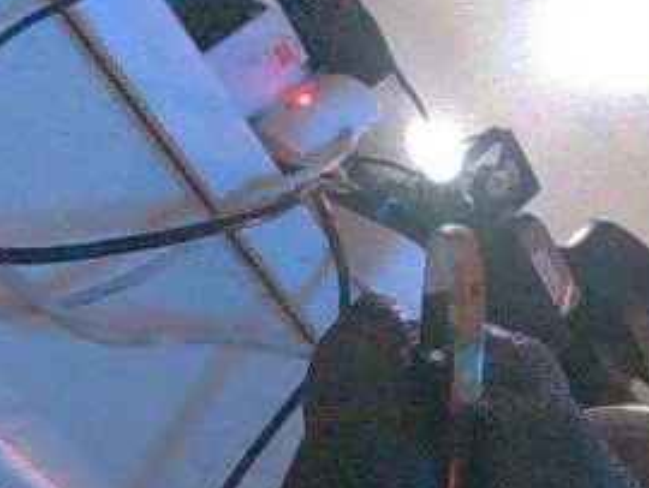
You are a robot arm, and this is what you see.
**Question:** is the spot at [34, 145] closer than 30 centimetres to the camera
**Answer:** No.

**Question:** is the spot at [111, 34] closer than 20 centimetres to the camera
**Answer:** No.

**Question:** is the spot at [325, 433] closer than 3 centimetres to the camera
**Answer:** No.

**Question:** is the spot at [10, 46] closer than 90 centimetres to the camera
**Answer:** Yes.

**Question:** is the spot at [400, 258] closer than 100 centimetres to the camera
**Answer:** Yes.

